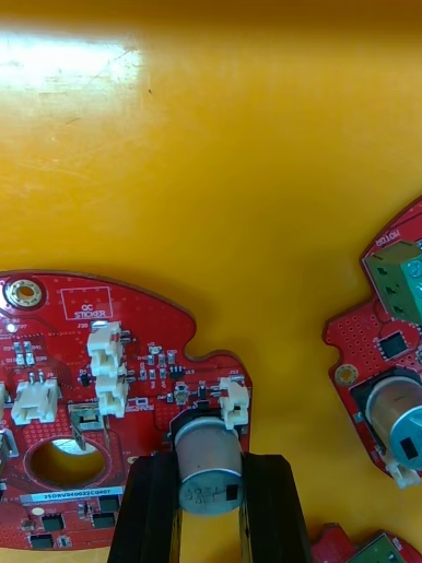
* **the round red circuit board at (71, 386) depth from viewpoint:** 10.5 centimeters
